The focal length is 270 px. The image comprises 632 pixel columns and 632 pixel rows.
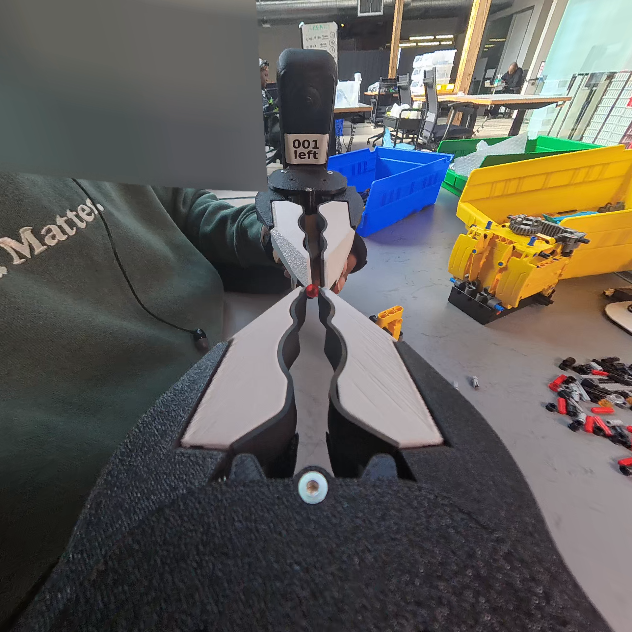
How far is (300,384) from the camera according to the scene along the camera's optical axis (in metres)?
0.266

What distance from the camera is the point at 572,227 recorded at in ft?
1.007

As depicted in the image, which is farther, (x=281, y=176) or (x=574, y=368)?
(x=574, y=368)

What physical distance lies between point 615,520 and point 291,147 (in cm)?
36.7

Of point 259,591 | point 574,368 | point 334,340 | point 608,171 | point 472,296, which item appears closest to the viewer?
point 259,591

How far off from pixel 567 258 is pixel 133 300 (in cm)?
43.6

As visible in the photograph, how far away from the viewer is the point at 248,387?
77 mm

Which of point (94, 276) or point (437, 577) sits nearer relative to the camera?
point (437, 577)

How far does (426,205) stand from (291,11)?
7.062 meters

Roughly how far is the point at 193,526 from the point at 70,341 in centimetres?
17.0

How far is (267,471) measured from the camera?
204mm

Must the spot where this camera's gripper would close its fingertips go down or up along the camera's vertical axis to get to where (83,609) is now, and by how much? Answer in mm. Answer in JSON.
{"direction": "down", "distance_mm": 56}

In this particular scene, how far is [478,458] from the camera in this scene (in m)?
0.060

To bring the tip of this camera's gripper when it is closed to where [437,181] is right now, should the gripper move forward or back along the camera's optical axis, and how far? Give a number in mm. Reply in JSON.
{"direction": "forward", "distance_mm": 436}

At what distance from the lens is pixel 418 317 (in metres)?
0.334

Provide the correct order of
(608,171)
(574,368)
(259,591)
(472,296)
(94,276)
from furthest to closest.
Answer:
1. (608,171)
2. (472,296)
3. (574,368)
4. (94,276)
5. (259,591)

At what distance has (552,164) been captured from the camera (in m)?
0.455

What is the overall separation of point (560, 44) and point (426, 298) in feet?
21.567

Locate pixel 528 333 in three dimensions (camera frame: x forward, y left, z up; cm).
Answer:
(30.5, -24.5, -2.0)

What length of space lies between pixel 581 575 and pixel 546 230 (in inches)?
12.29

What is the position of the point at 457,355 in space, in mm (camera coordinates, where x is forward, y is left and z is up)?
(286, -153, -42)

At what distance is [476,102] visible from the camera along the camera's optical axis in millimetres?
2657

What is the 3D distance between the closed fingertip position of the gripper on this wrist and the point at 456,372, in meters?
0.198

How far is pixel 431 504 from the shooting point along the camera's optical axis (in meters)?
0.049

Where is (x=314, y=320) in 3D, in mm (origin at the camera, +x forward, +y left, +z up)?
(339, 1, -6)

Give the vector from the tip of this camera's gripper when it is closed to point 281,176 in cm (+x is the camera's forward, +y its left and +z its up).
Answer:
(9.0, 3.1, 11.3)

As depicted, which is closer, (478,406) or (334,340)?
(334,340)
